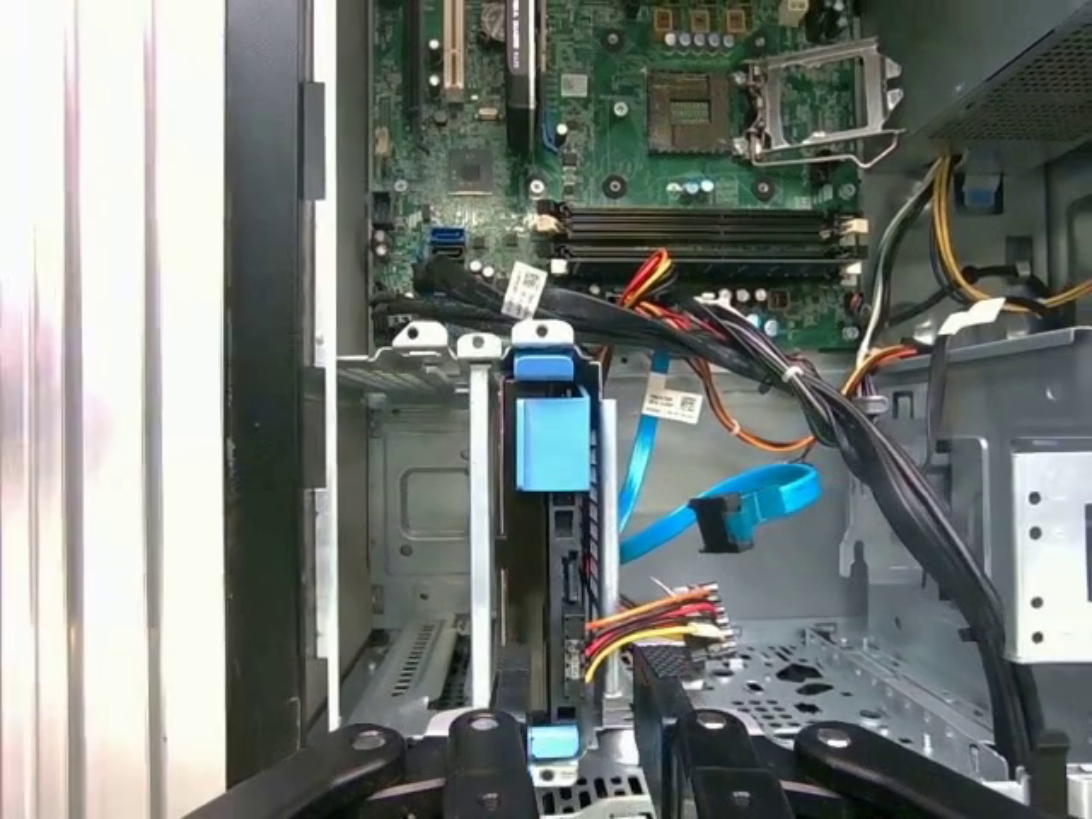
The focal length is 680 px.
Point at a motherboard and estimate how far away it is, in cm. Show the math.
Pixel: (570, 137)
Edge pixels: (371, 174), (859, 174)
Size in the image = 859 - 371 = 488 px
Actual size: about 24.4 cm
Depth = focal length * actual size / size in the image = 680 * 24.4 / 488 = 34.0 cm
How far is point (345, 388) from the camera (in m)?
0.288
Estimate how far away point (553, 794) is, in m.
0.187
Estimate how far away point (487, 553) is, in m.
0.192
